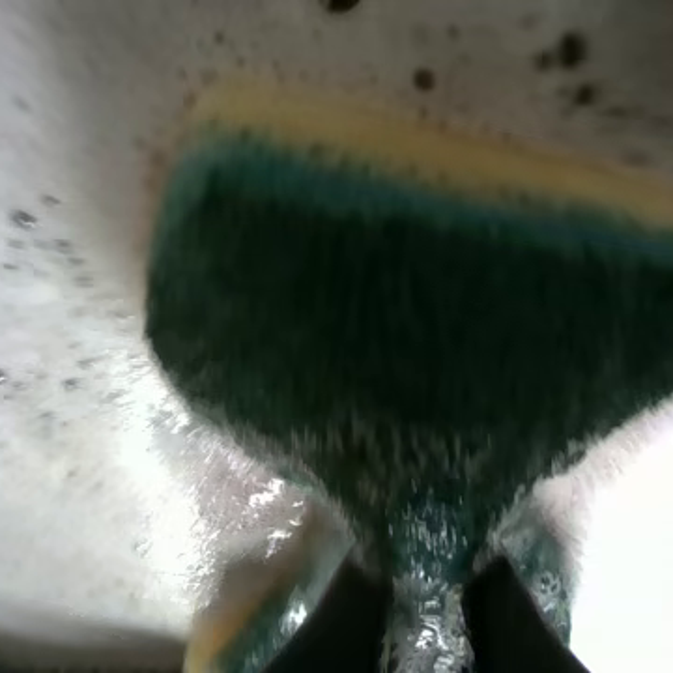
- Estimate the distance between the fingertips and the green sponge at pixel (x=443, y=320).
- Roughly 45 mm
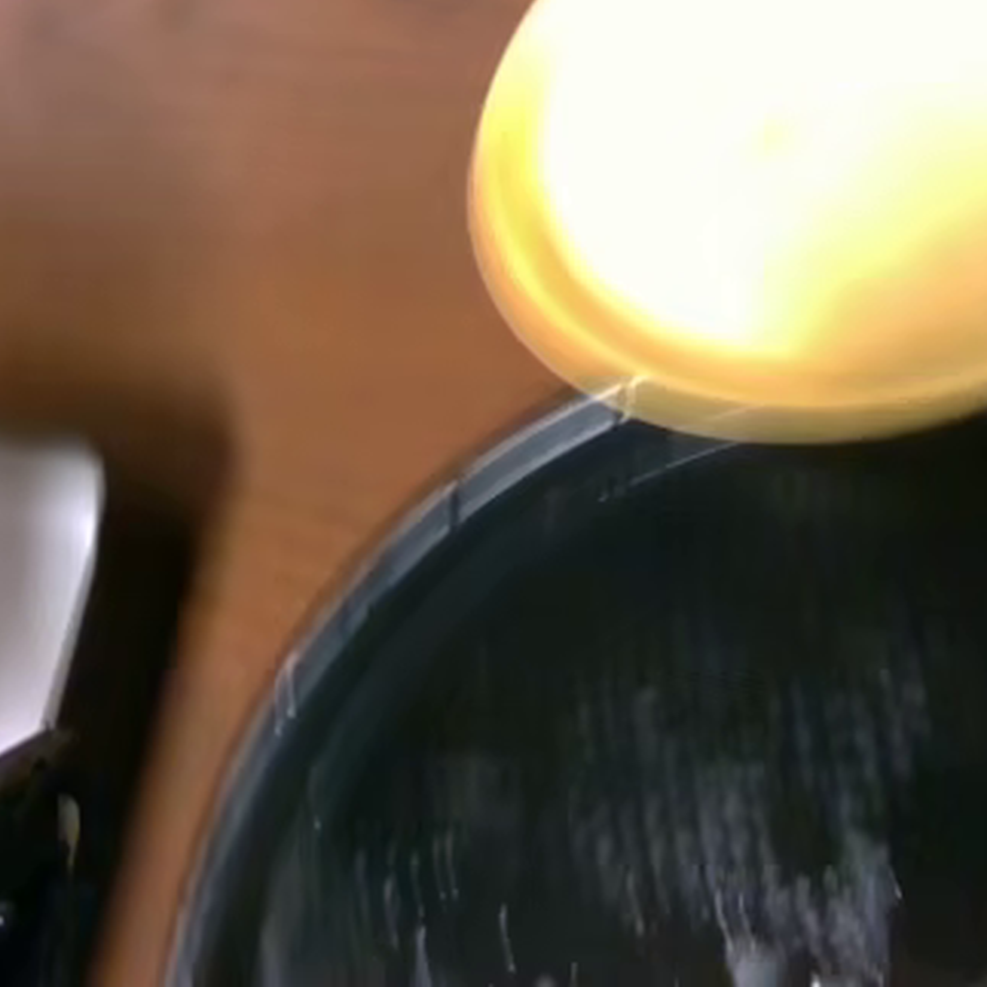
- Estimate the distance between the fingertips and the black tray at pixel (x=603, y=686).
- Roughly 152 mm
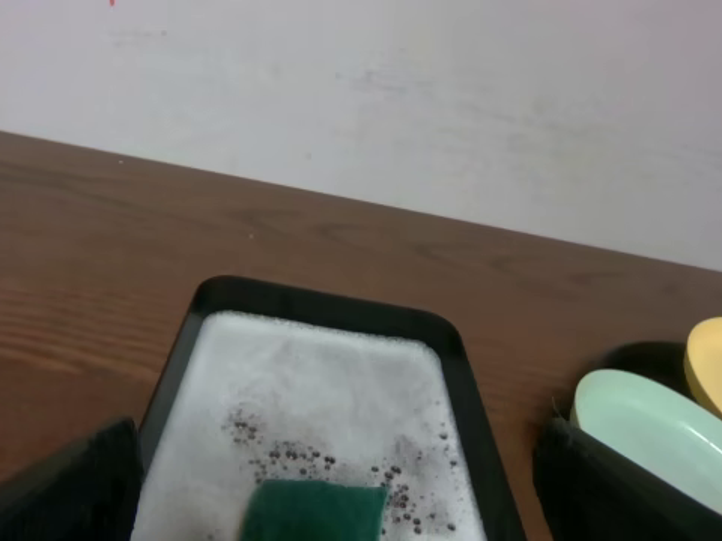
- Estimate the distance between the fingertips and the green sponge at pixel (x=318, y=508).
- Roughly 154 mm
